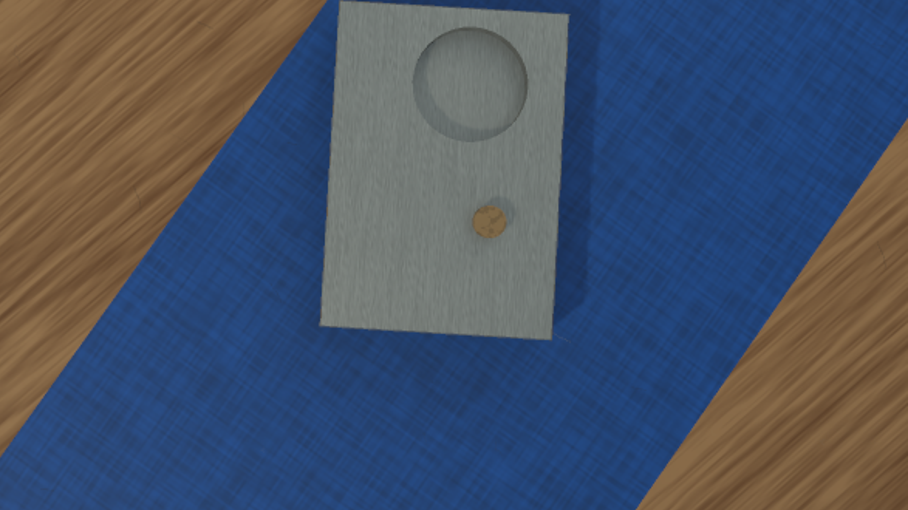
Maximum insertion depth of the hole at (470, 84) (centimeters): 0.9
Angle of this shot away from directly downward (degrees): 5
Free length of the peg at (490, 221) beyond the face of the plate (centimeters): 0.6
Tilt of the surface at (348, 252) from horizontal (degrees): 0
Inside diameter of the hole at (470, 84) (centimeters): 4.3
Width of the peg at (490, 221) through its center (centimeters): 1.2
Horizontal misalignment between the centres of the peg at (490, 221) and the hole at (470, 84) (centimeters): 5.1
